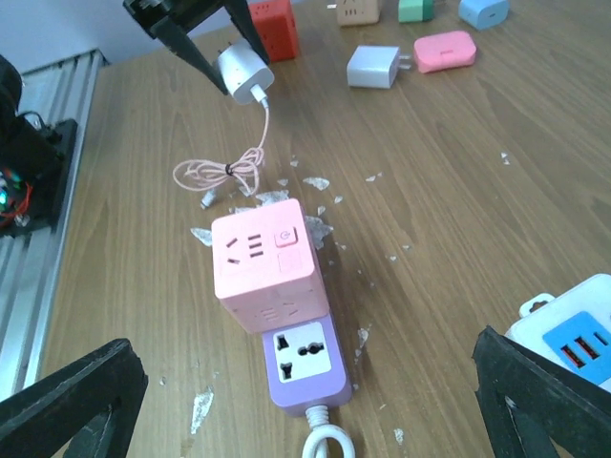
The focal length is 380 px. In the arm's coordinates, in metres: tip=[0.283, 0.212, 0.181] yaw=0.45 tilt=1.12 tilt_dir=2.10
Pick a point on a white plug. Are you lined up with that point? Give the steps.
White plug: pixel (244, 72)
Spot straight below the gripper: (353, 446)
Offset right in the image ≈ -0.070 m
Offset up in the image ≈ 0.290 m
Image right, in the arm's axes = (cos(yaw), sin(yaw)) = (cos(0.45), sin(0.45)) = (0.900, 0.435)
Image up, in the arm's axes = (-sin(yaw), cos(yaw)) = (-0.435, 0.900)
Move = offset right · image right + offset up · image up = -0.070 · (0.900, 0.435) + 0.290 · (-0.435, 0.900) = (-0.189, 0.231) m
Goal = tip + move = (0.283, 0.212) + (-0.189, 0.231) = (0.094, 0.443) m
Distance to move = √((-0.189)² + 0.231²) = 0.298 m
Lined up (within 0.02 m)? 0.298 ≥ 0.02, so no
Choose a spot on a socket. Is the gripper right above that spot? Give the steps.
Socket: pixel (304, 362)
Spot straight below the gripper: (353, 446)
Offset right in the image ≈ -0.027 m
Offset up in the image ≈ 0.046 m
Image right, in the arm's axes = (cos(yaw), sin(yaw)) = (cos(0.45), sin(0.45)) = (0.900, 0.435)
Image up, in the arm's axes = (-sin(yaw), cos(yaw)) = (-0.435, 0.900)
Move = offset right · image right + offset up · image up = -0.027 · (0.900, 0.435) + 0.046 · (-0.435, 0.900) = (-0.044, 0.030) m
Goal = tip + move = (0.283, 0.212) + (-0.044, 0.030) = (0.239, 0.242) m
Distance to move = √((-0.044)² + 0.030²) = 0.053 m
Lined up (within 0.02 m)? 0.053 ≥ 0.02, so no
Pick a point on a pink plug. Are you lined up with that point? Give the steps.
Pink plug: pixel (268, 279)
Spot straight below the gripper: (353, 446)
Offset right in the image ≈ -0.036 m
Offset up in the image ≈ 0.075 m
Image right, in the arm's axes = (cos(yaw), sin(yaw)) = (cos(0.45), sin(0.45)) = (0.900, 0.435)
Image up, in the arm's axes = (-sin(yaw), cos(yaw)) = (-0.435, 0.900)
Move = offset right · image right + offset up · image up = -0.036 · (0.900, 0.435) + 0.075 · (-0.435, 0.900) = (-0.065, 0.052) m
Goal = tip + move = (0.283, 0.212) + (-0.065, 0.052) = (0.218, 0.264) m
Distance to move = √((-0.065)² + 0.052²) = 0.083 m
Lined up (within 0.02 m)? 0.083 ≥ 0.02, so no
